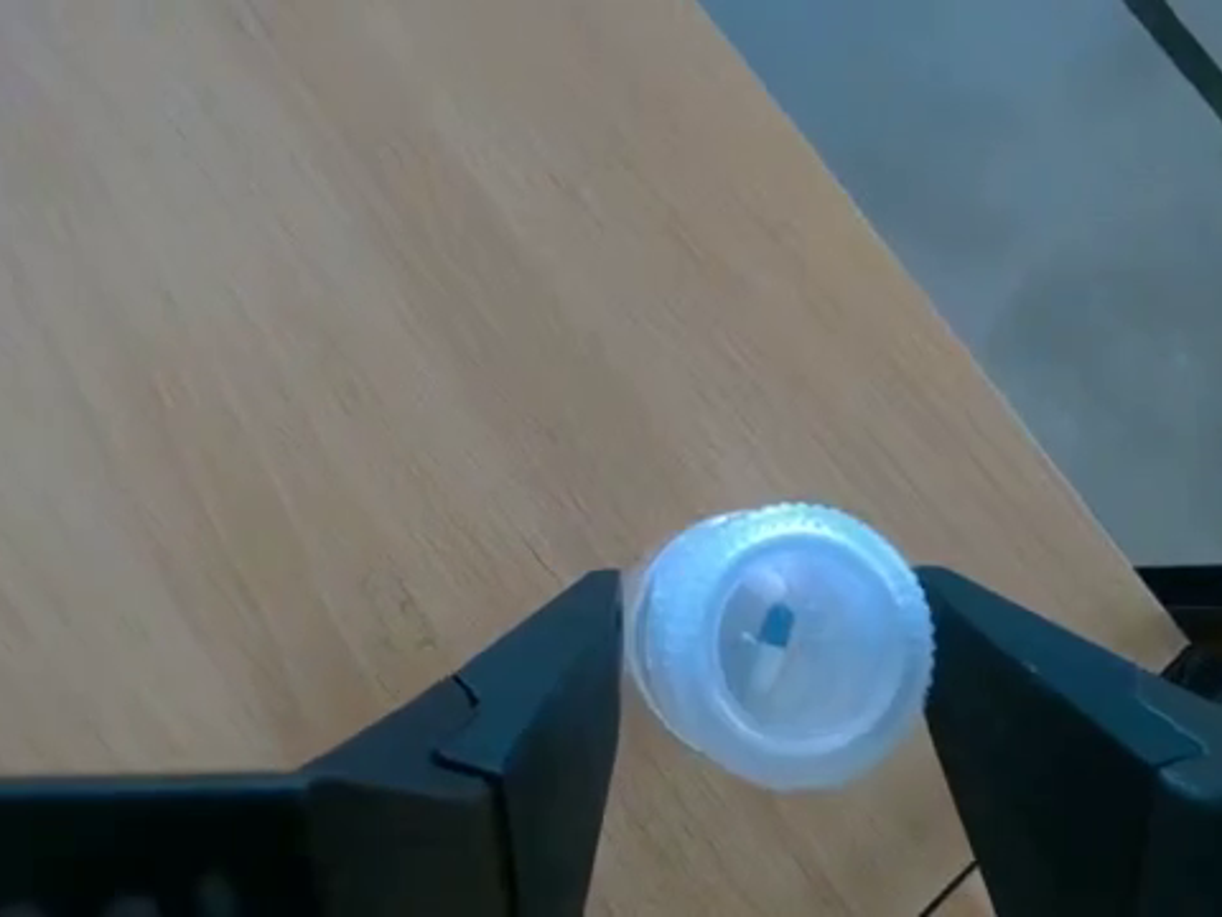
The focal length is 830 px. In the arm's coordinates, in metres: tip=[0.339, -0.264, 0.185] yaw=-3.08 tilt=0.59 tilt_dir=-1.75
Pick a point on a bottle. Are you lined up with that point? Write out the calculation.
Bottle: at (777, 625)
Going straight down, the gripper lands at: (782, 599)
Offset right in the image: about -0.006 m
Offset up in the image: about -0.004 m
Image right, in the arm's axes = (cos(yaw), sin(yaw)) = (cos(-3.08), sin(-3.08)) = (-0.998, -0.062)
Image up, in the arm's axes = (-sin(yaw), cos(yaw)) = (0.062, -0.998)
Move = offset right * image right + offset up * image up = -0.006 * (-0.998, -0.062) + (-0.004) * (0.062, -0.998) = (0.006, 0.004) m
New position = tip + move = (0.339, -0.264) + (0.006, 0.004) = (0.345, -0.260) m
Length of the move = sqrt(0.006^2 + 0.004^2) = 0.007 m
Lined up (within 0.02 m)? 0.007 < 0.02, so yes
